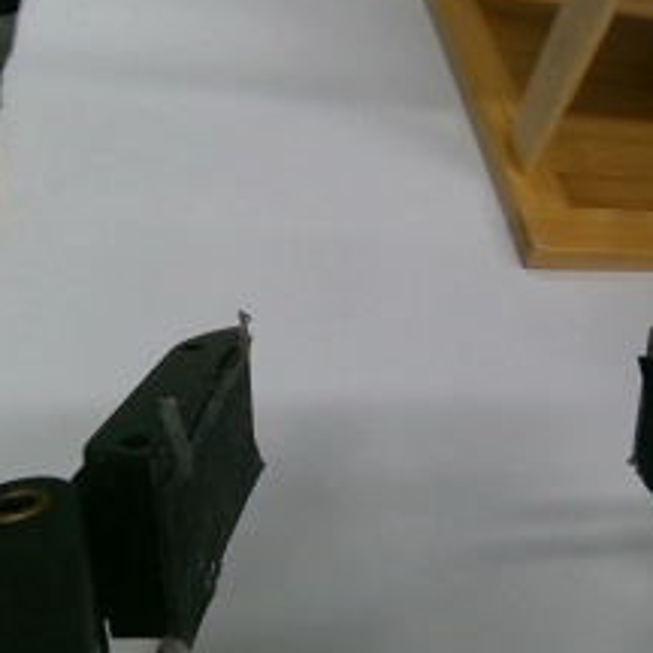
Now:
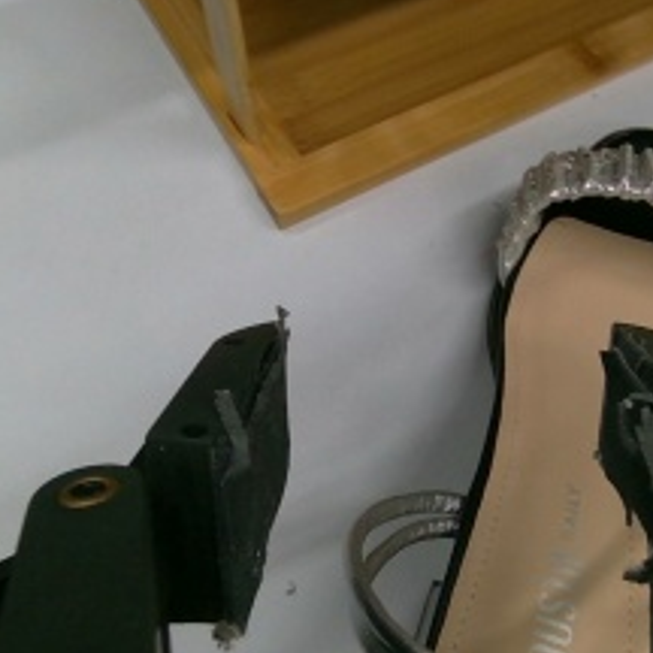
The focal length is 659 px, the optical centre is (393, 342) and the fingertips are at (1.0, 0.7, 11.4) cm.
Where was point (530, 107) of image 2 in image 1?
out of view
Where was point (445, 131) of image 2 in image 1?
out of view
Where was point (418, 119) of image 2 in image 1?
out of view
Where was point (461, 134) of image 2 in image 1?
out of view
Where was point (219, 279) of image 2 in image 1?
[443, 287]
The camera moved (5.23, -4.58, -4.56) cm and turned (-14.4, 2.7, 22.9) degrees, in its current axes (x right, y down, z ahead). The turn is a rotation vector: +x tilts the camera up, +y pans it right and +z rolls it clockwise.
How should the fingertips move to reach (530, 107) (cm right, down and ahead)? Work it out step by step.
Same point in image 1: out of view, so can't triangulate
Depth ≈ 26.9 cm
Right of the camera = (x - centre x) × depth / focal length = (530 - 393) × 26.9 / 659 = 5.6 cm
Down from the camera = (y - centre y) × depth / focal length = (107 - 342) × 26.9 / 659 = -9.6 cm
Offset = (right, down, depth) - fingertips = (5.6, -9.6, 26.9) - (1.0, 0.7, 11.4) = (4.6, -10.3, 15.5) cm
Between the fingers? no
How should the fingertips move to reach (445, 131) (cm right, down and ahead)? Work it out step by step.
Same point in image 1: out of view, so can't triangulate
Depth ≈ 25.7 cm
Right of the camera = (x - centre x) × depth / focal length = (445 - 393) × 25.7 / 659 = 2.0 cm
Down from the camera = (y - centre y) × depth / focal length = (131 - 342) × 25.7 / 659 = -8.2 cm
Offset = (right, down, depth) - fingertips = (2.0, -8.2, 25.7) - (1.0, 0.7, 11.4) = (1.0, -8.9, 14.3) cm
Between the fingers? no
